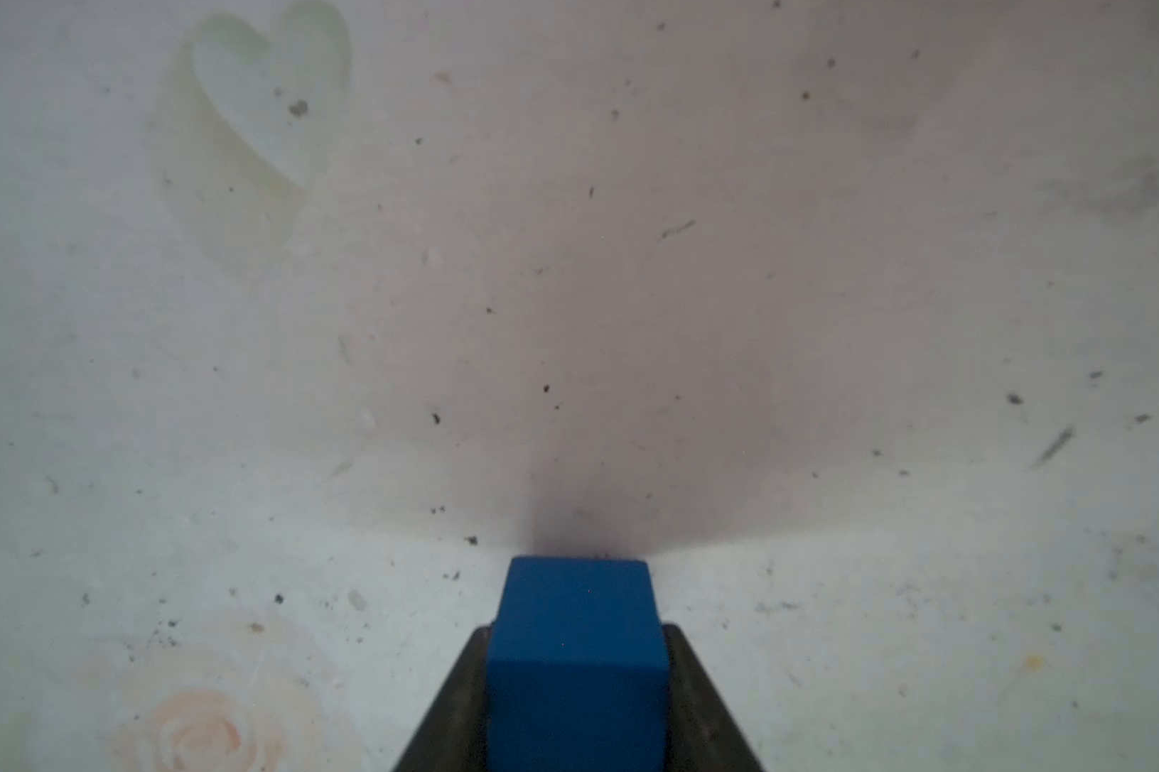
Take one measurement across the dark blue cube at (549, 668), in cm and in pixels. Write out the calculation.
Actual size ≈ 2.9 cm
Opposite edges: (486, 668), (668, 668)
Apparent size = 668 - 486 = 182 px
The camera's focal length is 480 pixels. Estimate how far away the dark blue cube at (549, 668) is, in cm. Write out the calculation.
Distance = focal length × actual size / apparent size = 480 × 2.9 / 182 = 7.6 cm
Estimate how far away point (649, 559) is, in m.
0.113
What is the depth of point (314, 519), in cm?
11.5
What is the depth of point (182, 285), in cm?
10.7
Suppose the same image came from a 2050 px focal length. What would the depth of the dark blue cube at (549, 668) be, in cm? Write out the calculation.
Distance = focal length × actual size / apparent size = 2050 × 2.9 / 182 = 32.7 cm
